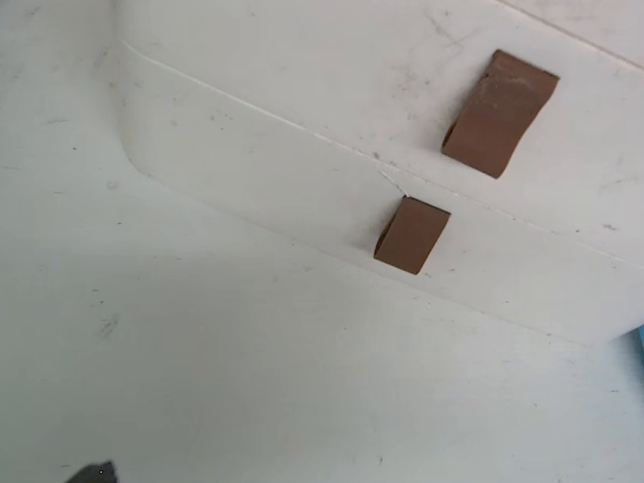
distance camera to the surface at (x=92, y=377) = 221 mm
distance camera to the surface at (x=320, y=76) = 168 mm
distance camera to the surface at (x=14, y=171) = 247 mm
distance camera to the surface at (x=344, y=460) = 226 mm
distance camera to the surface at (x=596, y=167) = 167 mm
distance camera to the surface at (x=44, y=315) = 226 mm
